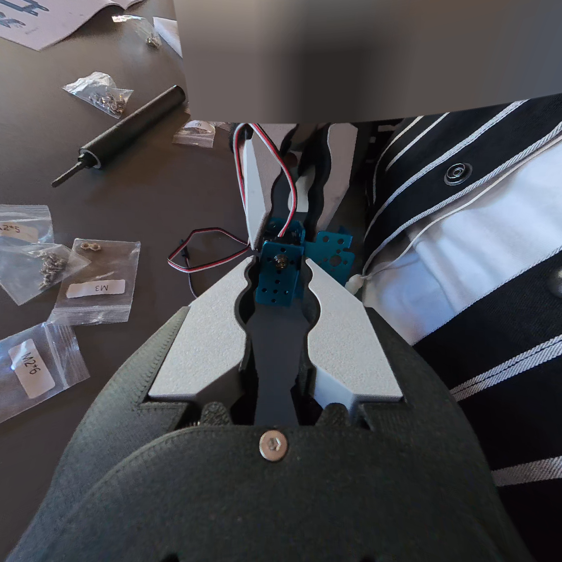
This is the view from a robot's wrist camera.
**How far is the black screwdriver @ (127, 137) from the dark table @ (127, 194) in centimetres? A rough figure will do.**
6 centimetres.

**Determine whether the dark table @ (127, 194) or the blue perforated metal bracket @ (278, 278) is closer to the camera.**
The blue perforated metal bracket.

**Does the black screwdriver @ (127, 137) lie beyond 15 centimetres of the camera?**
Yes.

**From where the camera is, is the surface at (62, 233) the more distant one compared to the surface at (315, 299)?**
Yes.

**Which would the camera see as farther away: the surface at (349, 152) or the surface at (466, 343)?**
The surface at (349, 152).

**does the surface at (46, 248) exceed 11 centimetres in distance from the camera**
Yes.

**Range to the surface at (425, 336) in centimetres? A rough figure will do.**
15 centimetres.

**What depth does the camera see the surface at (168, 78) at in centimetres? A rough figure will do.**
30 centimetres.

